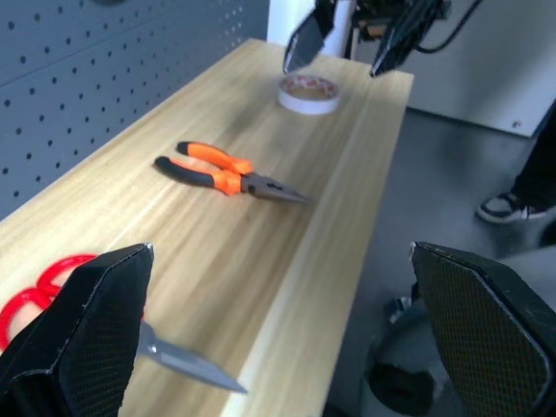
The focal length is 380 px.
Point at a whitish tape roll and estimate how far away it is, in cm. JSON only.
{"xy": [304, 94], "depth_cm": 49.5}
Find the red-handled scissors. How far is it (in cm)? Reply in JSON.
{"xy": [45, 292], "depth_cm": 26.5}
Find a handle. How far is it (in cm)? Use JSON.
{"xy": [199, 150], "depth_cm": 39.1}
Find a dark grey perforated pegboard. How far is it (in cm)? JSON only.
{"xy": [49, 71], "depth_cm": 31.2}
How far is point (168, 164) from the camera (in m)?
0.37
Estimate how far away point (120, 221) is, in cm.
32.9
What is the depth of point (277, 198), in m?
0.35
